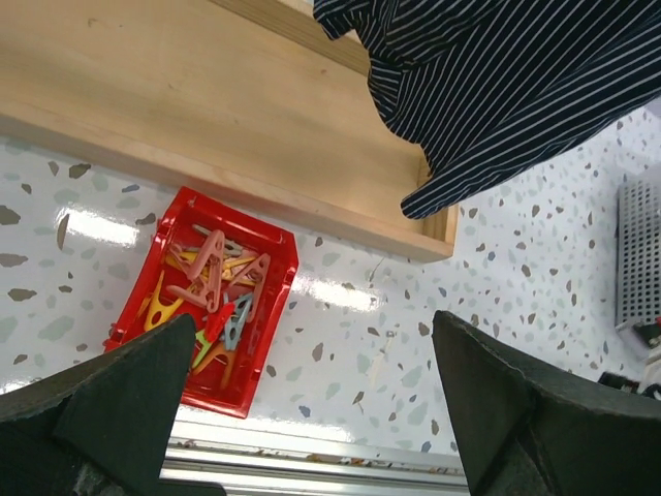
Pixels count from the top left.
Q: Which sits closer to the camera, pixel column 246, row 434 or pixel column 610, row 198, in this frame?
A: pixel column 246, row 434
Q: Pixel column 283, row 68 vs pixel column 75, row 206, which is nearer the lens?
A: pixel column 75, row 206
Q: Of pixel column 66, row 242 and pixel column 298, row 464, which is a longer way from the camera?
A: pixel column 298, row 464
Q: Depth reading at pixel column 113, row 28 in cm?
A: 39.9 cm
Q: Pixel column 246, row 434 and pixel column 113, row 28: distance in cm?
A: 42.8 cm
